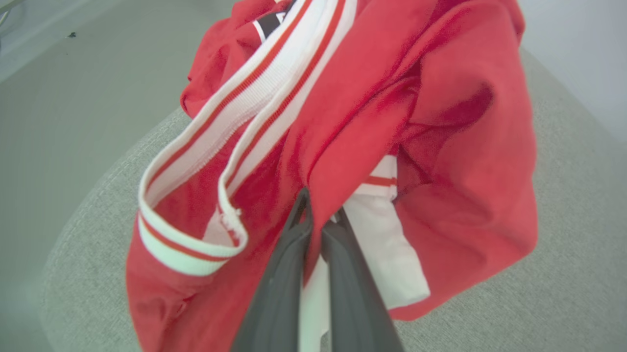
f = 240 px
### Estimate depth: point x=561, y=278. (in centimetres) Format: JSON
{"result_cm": 18.0}

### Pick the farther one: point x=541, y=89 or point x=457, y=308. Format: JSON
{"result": "point x=541, y=89"}

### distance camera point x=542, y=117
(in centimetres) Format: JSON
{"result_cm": 22.2}

